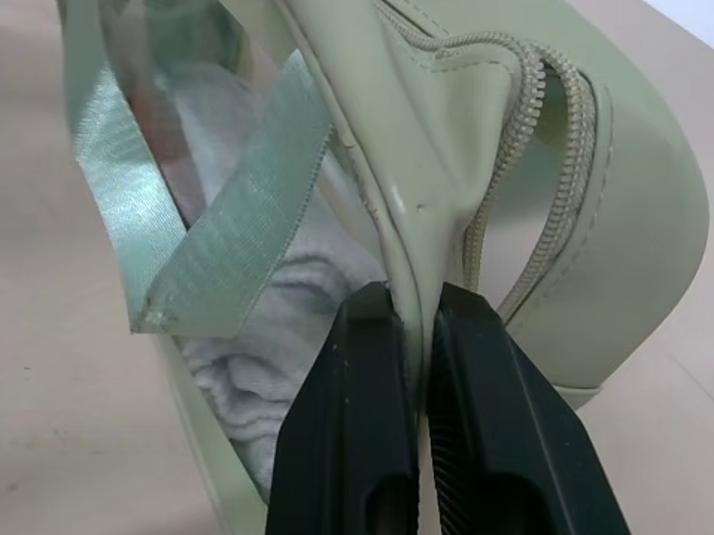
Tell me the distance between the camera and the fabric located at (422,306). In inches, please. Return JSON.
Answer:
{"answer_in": 3.1}
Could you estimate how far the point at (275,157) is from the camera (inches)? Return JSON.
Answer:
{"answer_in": 3.9}
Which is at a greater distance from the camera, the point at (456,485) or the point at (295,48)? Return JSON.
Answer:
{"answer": "point at (295,48)"}
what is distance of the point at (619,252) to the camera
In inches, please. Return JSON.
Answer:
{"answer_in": 3.9}
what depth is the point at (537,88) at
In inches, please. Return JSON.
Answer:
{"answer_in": 3.5}
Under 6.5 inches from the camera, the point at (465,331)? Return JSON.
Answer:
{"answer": true}
